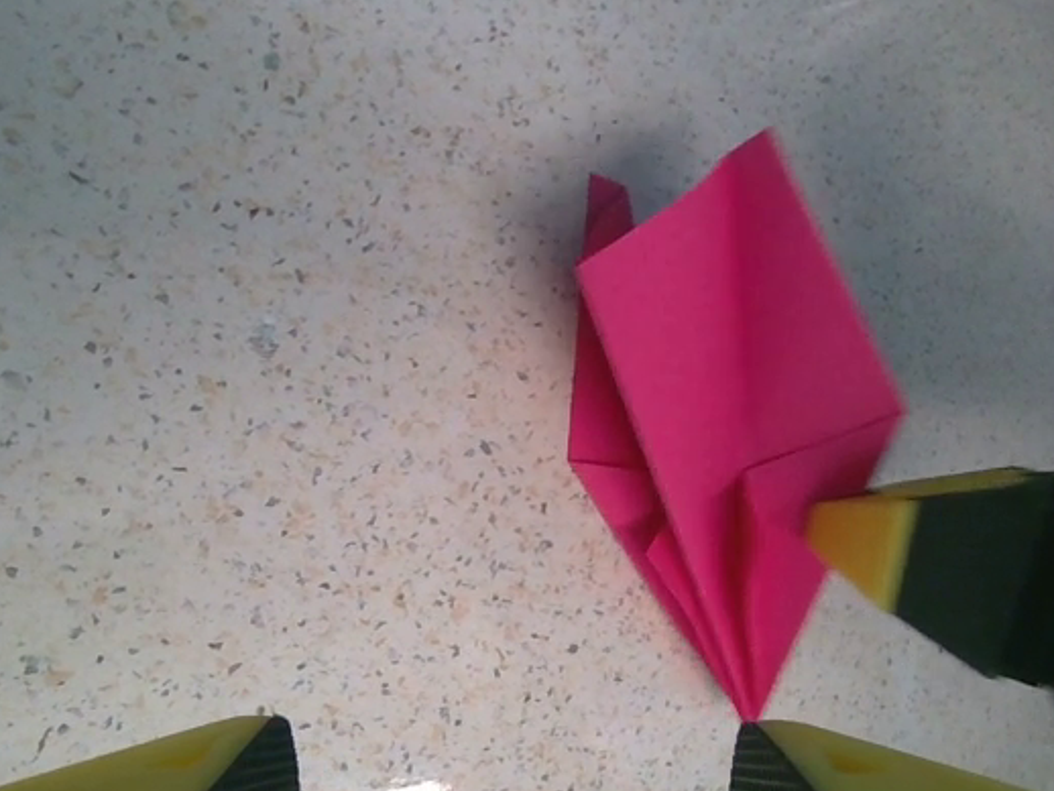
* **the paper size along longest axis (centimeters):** 15.9
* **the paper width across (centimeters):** 10.0
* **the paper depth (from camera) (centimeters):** 26.0
